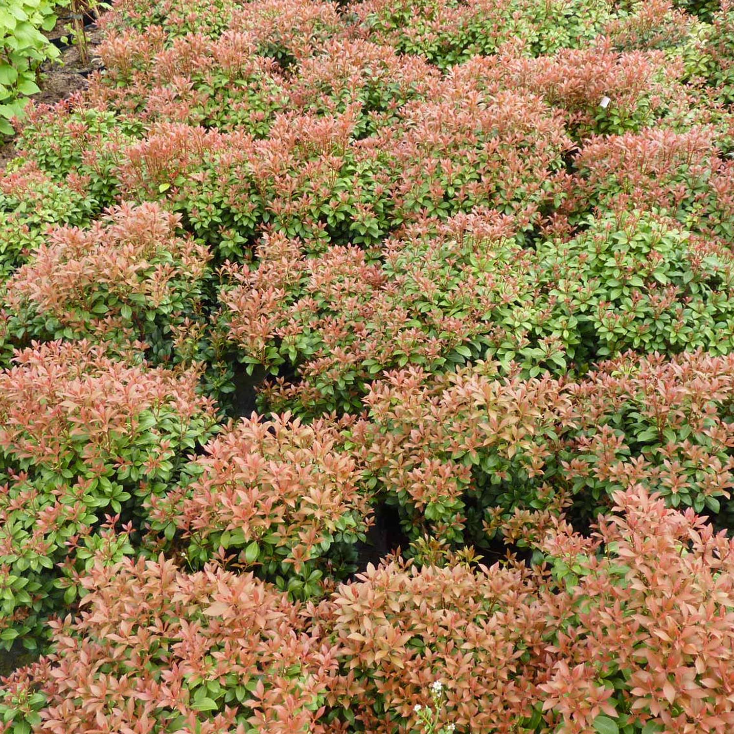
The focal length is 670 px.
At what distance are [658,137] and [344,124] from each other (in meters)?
1.98

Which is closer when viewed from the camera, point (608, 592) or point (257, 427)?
point (608, 592)

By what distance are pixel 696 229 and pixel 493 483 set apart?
2104 millimetres

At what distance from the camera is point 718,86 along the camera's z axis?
5.11 meters

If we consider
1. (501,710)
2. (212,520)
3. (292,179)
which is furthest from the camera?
(292,179)

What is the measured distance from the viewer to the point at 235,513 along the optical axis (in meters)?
2.46

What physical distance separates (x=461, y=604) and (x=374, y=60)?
4.32m

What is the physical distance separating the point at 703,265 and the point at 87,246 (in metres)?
3.27

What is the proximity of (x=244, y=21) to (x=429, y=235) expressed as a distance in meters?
3.22

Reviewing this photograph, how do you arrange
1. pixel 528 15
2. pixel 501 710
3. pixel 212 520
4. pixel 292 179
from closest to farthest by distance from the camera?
pixel 501 710, pixel 212 520, pixel 292 179, pixel 528 15

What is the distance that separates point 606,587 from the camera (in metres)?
2.19

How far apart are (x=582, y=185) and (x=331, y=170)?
158 cm

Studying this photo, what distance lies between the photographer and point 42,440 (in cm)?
277

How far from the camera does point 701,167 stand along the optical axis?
13.0 ft

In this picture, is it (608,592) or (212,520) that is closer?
(608,592)

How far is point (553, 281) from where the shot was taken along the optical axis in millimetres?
3633

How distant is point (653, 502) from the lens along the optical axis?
2.30m

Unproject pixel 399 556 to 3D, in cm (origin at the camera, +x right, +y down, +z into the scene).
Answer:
(14, 80, 282)

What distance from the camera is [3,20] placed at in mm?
5438

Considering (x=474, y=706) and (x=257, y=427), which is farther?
(x=257, y=427)

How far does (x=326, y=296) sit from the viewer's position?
3660 mm

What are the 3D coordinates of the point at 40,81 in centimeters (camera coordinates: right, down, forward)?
(-322, -282, 658)

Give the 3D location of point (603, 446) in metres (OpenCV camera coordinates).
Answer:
(1.02, 0.34, 2.86)
